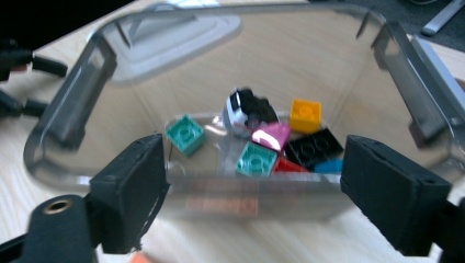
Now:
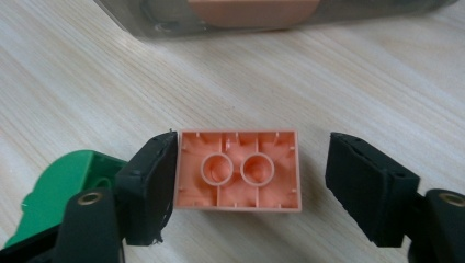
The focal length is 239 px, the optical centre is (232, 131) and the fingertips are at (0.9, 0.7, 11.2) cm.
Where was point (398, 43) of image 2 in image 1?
[307, 237]
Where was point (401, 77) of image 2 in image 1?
out of view
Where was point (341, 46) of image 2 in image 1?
[276, 237]
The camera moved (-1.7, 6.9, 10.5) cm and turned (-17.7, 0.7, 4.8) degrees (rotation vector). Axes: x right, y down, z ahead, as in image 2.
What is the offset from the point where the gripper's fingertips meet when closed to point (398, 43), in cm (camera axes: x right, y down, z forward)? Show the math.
Same point in image 1: (307, 237)
Lens distortion: small
With the camera's turn undone = (307, 237) rotated by (17.7, -0.7, -4.8) degrees = (303, 151)
Shift in y = 151 − 43 = 108 px
Pixels from centre = 151 − 131 = 20 px
Depth = (focal length × move down − pixels from centre × move ahead) / shift = (239 × 6.9 − 20 × 10.5) / 108 = (1649.1 − 210) / 108 = 1439.1 / 108 = 13.3 cm
Right of the camera ≈ 9.4 cm
Down from the camera ≈ -5.0 cm
Offset = (right, down, depth) − fingertips = (9.4, -5.0, 13.3) − (0.9, 0.7, 11.2) = (8.5, -5.7, 2.1) cm
Between the fingers? no
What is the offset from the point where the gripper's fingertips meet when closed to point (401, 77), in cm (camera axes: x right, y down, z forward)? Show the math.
Same point in image 1: out of view, so can't triangulate
Depth by eye ≈ 12.3 cm
Right of the camera = (x − centre x) × depth / focal length = (401 − 232) × 12.3 / 239 = 8.7 cm
Down from the camera = (y − centre y) × depth / focal length = (77 − 131) × 12.3 / 239 = -2.8 cm
Offset = (right, down, depth) − fingertips = (8.7, -2.8, 12.3) − (0.9, 0.7, 11.2) = (7.8, -3.5, 1.1) cm
Between the fingers? no
